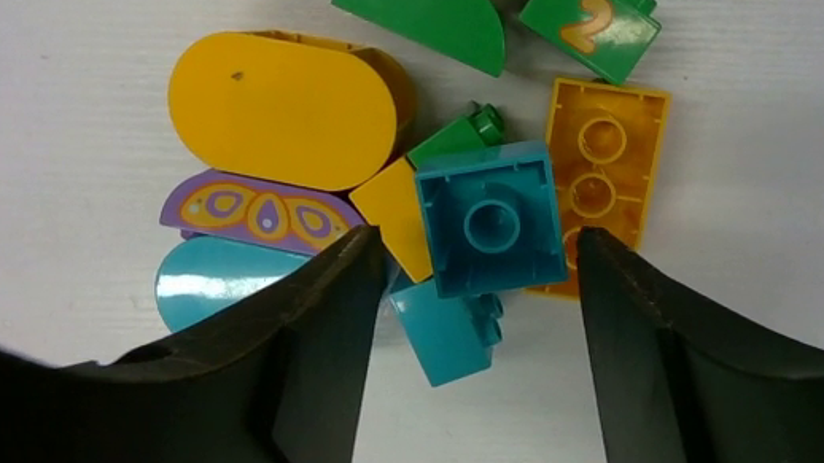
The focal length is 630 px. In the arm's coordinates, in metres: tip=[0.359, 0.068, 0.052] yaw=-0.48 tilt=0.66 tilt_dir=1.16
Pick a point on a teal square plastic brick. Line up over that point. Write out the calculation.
Teal square plastic brick: pixel (487, 201)
Going straight down, the gripper lands at: (476, 239)
Gap right in the picture ≈ 0.003 m
Gap up in the picture ≈ 0.009 m
Picture right, in the arm's axes = (cos(yaw), sin(yaw)) = (cos(-0.48), sin(-0.48)) = (0.887, -0.462)
Picture up, in the arm's axes = (-sin(yaw), cos(yaw)) = (0.462, 0.887)
Move = gap right * picture right + gap up * picture up = 0.003 * (0.887, -0.462) + 0.009 * (0.462, 0.887) = (0.007, 0.007) m
Goal = tip + move = (0.359, 0.068) + (0.007, 0.007) = (0.366, 0.075) m
Length of the move = sqrt(0.007^2 + 0.007^2) = 0.010 m
Already lined up (within 0.02 m)? 0.010 < 0.02, so yes
